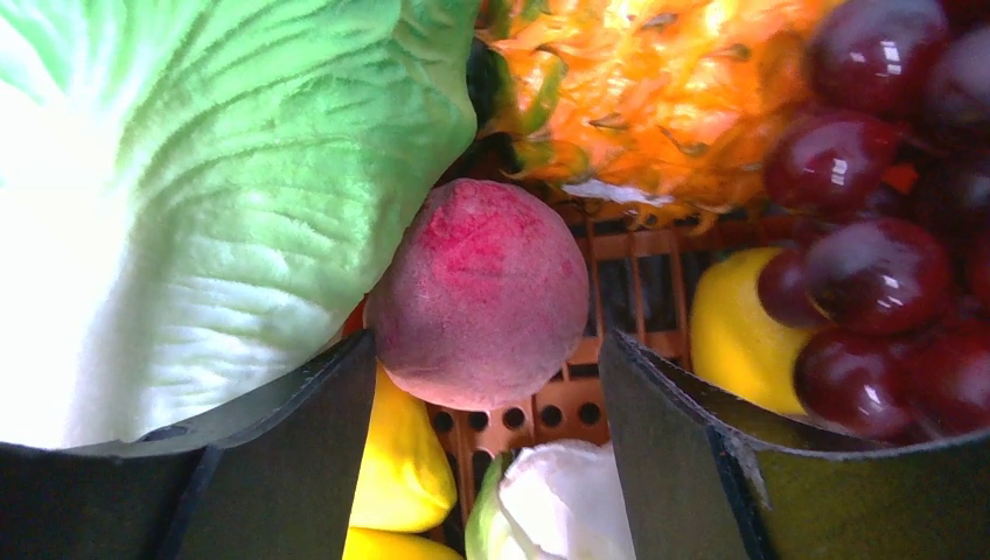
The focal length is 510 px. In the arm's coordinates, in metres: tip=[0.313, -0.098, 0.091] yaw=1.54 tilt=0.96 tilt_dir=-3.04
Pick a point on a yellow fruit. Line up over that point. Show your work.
Yellow fruit: at (744, 347)
Going straight down, the gripper lands at: (487, 338)
Error right in the image ≈ 0.071 m
Error up in the image ≈ -0.002 m
Image right, in the arm's axes = (cos(yaw), sin(yaw)) = (cos(1.54), sin(1.54)) = (0.031, 1.000)
Image up, in the arm's axes = (-sin(yaw), cos(yaw)) = (-1.000, 0.031)
Move = error right × image right + error up × image up = 0.071 × (0.031, 1.000) + (-0.002) × (-1.000, 0.031) = (0.004, 0.071) m
Goal = tip + move = (0.313, -0.098) + (0.004, 0.071) = (0.317, -0.027) m
Length of the move = √(0.004² + 0.071²) = 0.071 m
Lined up already (within 0.02 m)? 0.071 ≥ 0.02, so no
